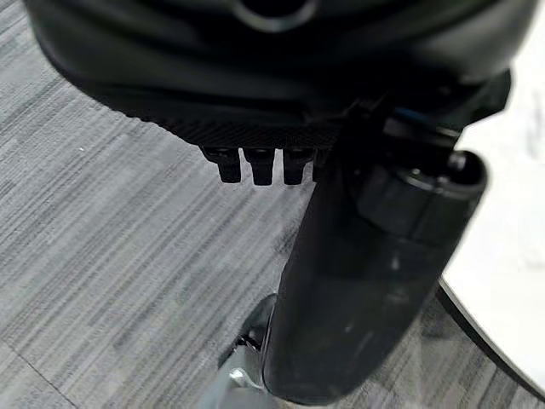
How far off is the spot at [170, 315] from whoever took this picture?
approx. 22.2 inches
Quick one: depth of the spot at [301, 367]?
approx. 2.9 inches
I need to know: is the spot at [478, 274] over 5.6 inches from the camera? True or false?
true
